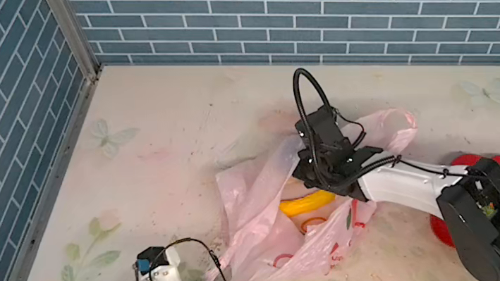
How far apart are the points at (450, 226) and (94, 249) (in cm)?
66.7
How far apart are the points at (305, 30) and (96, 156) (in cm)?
52.7
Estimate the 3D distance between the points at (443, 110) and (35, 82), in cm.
85.3
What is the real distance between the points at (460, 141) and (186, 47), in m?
0.667
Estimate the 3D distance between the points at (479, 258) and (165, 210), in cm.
62.4
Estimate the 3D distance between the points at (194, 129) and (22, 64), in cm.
35.0
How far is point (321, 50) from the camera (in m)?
1.246
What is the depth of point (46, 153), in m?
1.084
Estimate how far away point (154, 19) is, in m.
1.167
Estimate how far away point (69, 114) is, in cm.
119.3
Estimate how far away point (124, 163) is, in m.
1.060
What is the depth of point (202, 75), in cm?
122.3
